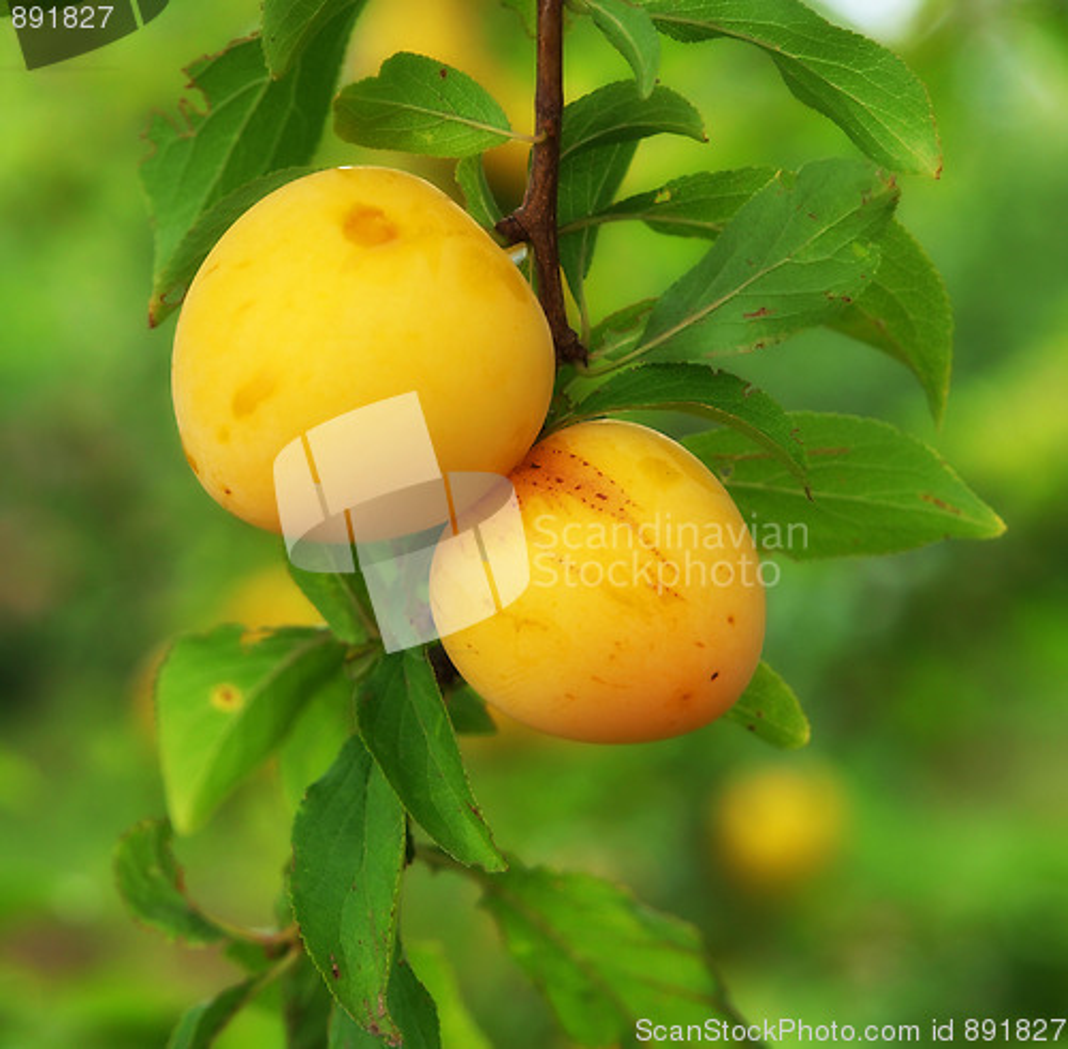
Taking depth into account, the spot at pixel <310, 877> and the green leaf near <846, 490> are 5.8 centimeters apart.
The picture puts the green leaf near <846, 490> at a depth of 16.2 centimeters.
In this image, the depth of the spot at pixel <714, 541> is roughly 13.9 centimeters.
distance from the spot at pixel <714, 541> to the spot at pixel <293, 500> is roughly 3.2 centimeters
The spot at pixel <293, 500> lies at roughly 13.2 centimeters from the camera.
Looking through the camera, the spot at pixel <310, 877> is about 14.1 centimeters away.
The estimated depth of the spot at pixel <597, 432> from the camera is 14.3 centimeters.
